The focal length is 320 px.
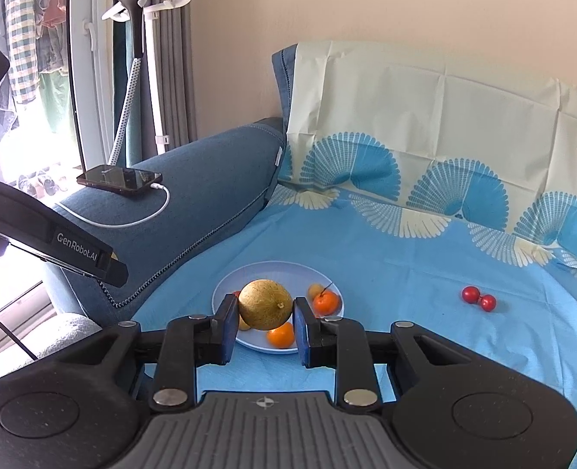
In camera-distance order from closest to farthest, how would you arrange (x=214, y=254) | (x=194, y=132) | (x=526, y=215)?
(x=214, y=254) → (x=526, y=215) → (x=194, y=132)

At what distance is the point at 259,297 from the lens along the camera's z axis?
0.13 meters

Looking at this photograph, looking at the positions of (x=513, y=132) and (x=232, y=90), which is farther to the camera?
(x=232, y=90)

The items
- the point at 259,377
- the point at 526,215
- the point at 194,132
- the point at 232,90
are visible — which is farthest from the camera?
the point at 194,132

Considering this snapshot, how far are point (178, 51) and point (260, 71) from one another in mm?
325

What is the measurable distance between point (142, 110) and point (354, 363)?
1.09m

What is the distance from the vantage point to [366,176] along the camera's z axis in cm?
79.7

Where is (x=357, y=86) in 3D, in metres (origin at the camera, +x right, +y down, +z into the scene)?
(0.178, -0.372, 0.745)

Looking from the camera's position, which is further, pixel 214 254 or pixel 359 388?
pixel 214 254

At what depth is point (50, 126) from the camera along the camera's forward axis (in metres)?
1.73

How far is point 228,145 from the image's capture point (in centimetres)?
73.1

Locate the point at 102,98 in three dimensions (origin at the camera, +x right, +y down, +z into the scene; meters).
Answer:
(-0.700, -0.519, 1.002)

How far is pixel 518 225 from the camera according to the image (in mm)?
673

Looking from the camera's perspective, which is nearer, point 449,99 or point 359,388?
point 359,388

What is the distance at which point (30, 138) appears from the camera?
1.52 m

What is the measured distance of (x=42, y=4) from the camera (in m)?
0.86

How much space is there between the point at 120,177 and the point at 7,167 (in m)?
1.69

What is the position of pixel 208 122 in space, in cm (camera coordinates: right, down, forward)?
(-30.8, -43.8, 119.0)

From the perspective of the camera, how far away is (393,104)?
72.4 centimetres

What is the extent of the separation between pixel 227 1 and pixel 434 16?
702 mm

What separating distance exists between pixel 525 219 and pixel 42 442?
0.90 m

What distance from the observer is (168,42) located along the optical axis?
92.8 centimetres

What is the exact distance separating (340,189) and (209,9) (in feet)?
2.72
